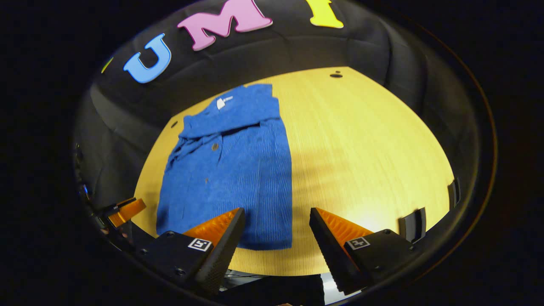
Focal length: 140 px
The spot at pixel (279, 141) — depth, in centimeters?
Close to 28.0 cm.

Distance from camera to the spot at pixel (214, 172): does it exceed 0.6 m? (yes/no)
No

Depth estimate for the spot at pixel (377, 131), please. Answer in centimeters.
The camera is 23.0 cm from the spot at pixel (377, 131).

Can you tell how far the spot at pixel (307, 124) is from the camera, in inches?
Close to 11.7 in.

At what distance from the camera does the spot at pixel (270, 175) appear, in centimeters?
Its depth is about 24.0 cm.

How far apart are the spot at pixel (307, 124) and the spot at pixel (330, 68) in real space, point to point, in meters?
0.501 m

